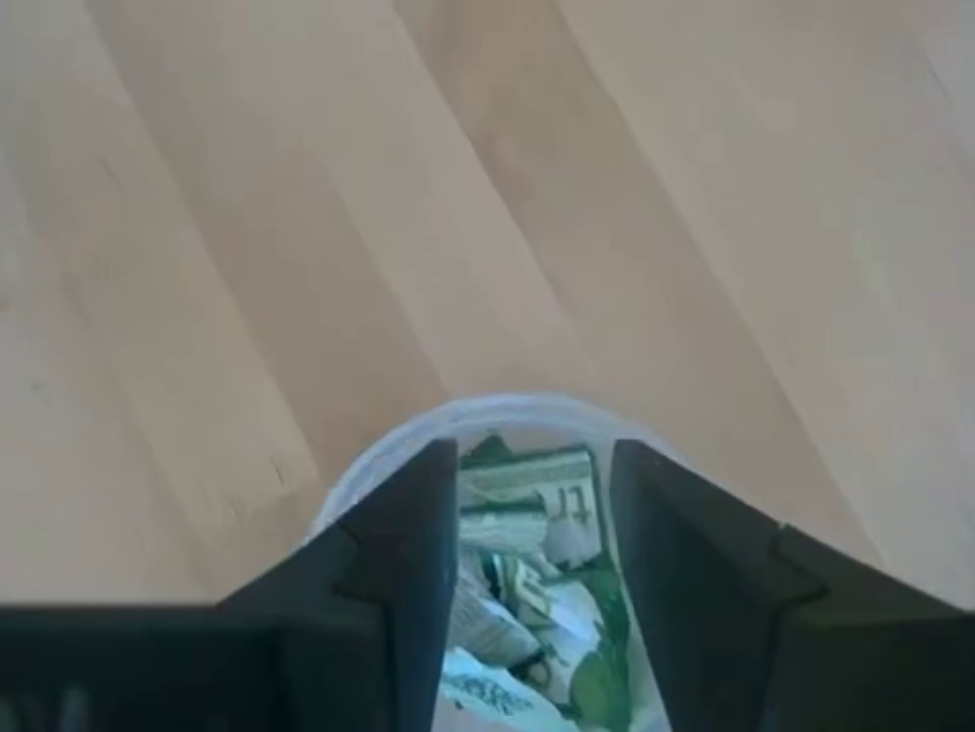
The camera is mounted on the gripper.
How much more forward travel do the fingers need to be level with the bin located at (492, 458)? 6.3 centimeters
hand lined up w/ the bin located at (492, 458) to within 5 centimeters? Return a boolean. True
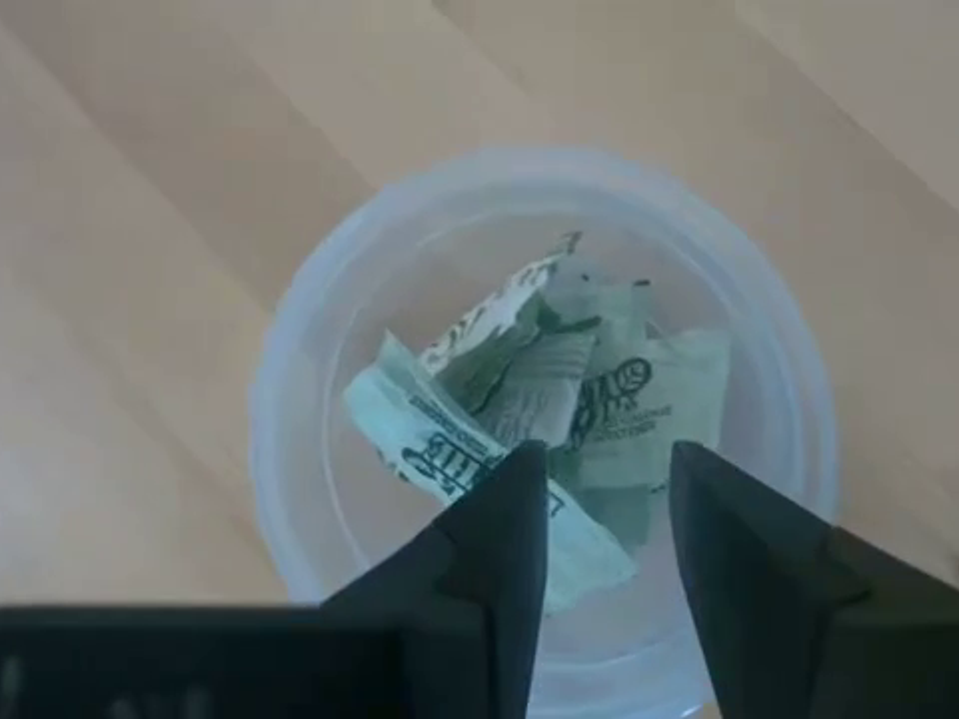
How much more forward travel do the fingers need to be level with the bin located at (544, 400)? 1.8 centimeters
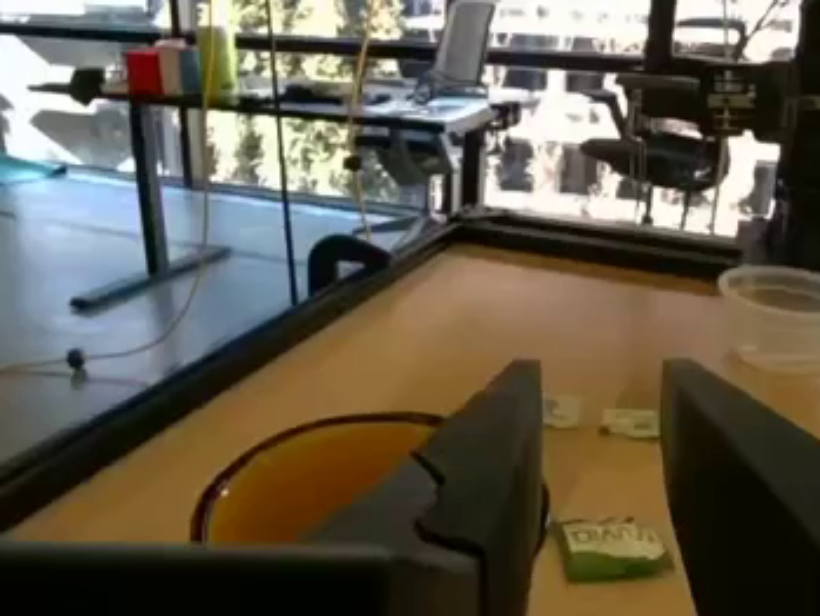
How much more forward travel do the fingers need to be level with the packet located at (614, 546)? 19.9 centimeters
